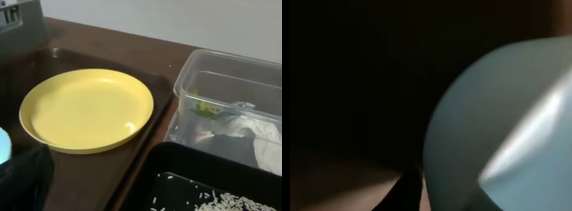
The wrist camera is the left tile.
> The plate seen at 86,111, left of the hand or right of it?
Left
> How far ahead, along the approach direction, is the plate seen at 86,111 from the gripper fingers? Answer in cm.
Approx. 23.3 cm
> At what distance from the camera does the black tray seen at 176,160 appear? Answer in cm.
Approx. 27.6 cm
